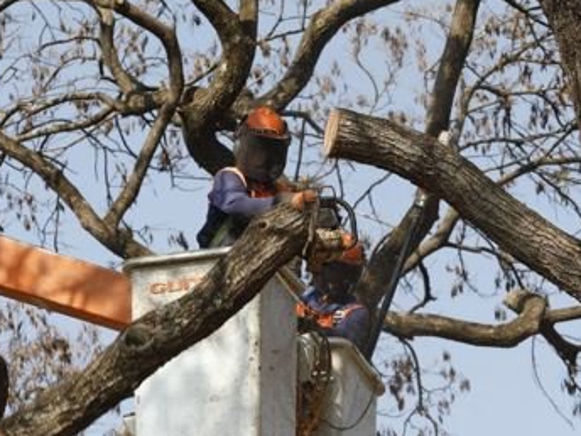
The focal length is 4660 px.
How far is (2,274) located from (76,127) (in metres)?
8.37

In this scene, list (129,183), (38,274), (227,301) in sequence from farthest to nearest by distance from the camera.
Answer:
(129,183)
(38,274)
(227,301)

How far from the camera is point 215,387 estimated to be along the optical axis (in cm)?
1486

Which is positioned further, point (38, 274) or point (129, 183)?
point (129, 183)

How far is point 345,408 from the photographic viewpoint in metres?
15.7

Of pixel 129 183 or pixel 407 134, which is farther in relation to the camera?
pixel 129 183

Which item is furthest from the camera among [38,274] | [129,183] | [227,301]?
[129,183]

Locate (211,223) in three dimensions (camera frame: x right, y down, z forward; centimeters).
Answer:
(-28, 2, 1655)

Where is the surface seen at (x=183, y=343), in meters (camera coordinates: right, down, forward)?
(-0.33, 0.39, 14.31)

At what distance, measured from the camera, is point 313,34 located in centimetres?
2350

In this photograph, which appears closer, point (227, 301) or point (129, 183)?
point (227, 301)

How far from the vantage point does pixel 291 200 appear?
14424 millimetres

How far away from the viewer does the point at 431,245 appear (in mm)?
25071

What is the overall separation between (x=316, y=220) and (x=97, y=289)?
247 centimetres

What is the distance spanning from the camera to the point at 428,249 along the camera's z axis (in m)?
25.0

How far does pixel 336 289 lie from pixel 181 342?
330cm

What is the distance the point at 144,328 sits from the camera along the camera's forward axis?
14.3m

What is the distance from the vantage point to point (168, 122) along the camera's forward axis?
2296 cm

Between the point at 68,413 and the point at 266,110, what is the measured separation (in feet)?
8.19

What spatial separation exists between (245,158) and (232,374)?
188 cm

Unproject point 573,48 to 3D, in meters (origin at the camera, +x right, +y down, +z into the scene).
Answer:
(0.93, -0.56, 15.26)

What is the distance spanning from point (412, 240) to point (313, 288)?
201cm

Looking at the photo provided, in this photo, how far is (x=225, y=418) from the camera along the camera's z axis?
579 inches
